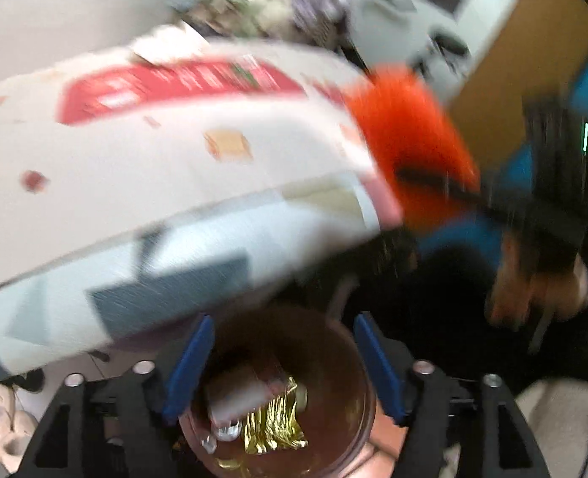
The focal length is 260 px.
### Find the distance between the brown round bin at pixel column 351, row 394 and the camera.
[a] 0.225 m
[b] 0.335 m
b

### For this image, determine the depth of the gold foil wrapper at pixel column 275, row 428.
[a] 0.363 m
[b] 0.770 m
a

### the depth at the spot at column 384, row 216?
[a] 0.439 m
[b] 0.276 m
b

